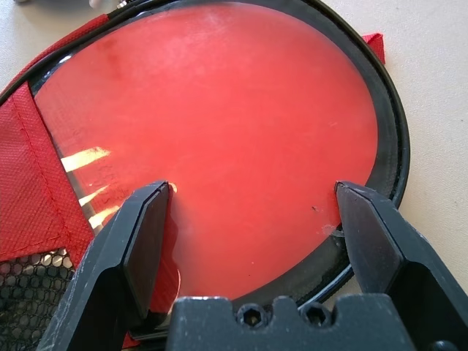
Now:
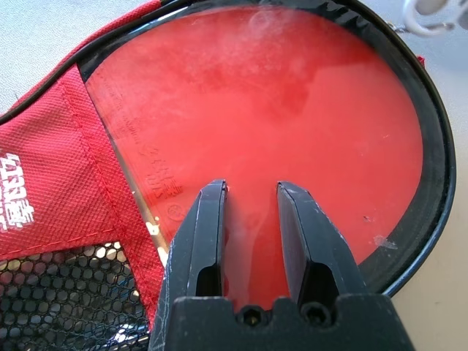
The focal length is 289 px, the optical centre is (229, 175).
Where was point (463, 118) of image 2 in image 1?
[422, 97]
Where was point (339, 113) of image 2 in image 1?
[294, 103]
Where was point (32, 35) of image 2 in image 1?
out of view
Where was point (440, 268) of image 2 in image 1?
hidden
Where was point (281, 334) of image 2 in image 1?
on the gripper
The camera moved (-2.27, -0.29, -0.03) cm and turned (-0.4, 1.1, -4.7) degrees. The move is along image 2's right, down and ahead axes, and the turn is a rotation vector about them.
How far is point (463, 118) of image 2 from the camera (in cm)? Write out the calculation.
In image 1: (422, 97)
Lens distortion: small
Without the rotation = (422, 97) rotated by (0.4, -1.1, 4.7) degrees = (420, 112)
Shift in x = 420 - 463 = -43 px
Pixels from centre = 420 - 229 = 191 px
Depth = (focal length * move right - pixels from centre * move ahead) / shift = (289 * (-2.27) - 191 * (-0.03)) / (-43) = (-656.03 - (-5.73)) / (-43) = -650.3 / (-43) = 15.1 cm
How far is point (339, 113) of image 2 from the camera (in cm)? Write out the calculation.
In image 1: (294, 103)
Lens distortion: small
Without the rotation = (294, 103) rotated by (0.4, -1.1, 4.7) degrees = (294, 107)
Shift in x = 294 - 339 = -45 px
Pixels from centre = 294 - 229 = 65 px
Depth = (focal length * move right - pixels from centre * move ahead) / shift = (289 * (-2.27) - 65 * (-0.03)) / (-45) = (-656.03 - (-1.95)) / (-45) = -654.08 / (-45) = 14.5 cm
